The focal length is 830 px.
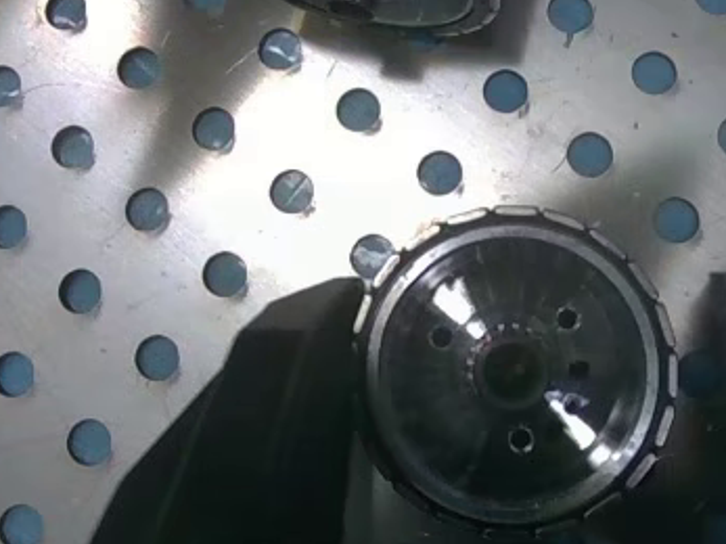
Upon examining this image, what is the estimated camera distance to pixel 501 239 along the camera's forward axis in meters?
0.096

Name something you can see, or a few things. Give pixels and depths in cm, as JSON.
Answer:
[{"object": "small shiny ribbed metal roller", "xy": [517, 367], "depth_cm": 9.4}]

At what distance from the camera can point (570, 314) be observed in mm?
94

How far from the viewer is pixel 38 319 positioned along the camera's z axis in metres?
0.121

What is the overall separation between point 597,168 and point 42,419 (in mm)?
84

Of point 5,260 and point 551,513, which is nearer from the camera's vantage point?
point 551,513

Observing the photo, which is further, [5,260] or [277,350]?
[5,260]

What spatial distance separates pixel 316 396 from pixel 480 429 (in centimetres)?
2.3

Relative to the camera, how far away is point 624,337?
9.2cm

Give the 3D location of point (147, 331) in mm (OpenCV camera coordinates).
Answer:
(-30, 8, 118)

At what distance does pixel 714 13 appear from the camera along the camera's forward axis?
108 millimetres

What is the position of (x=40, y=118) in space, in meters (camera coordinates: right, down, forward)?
(-0.047, -0.022, 0.124)

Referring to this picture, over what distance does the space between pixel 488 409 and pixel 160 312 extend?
5.0 cm

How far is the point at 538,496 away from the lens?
9.3 cm

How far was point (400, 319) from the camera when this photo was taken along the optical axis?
0.098 meters

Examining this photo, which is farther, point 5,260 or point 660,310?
point 5,260

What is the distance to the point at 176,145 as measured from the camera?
0.120m
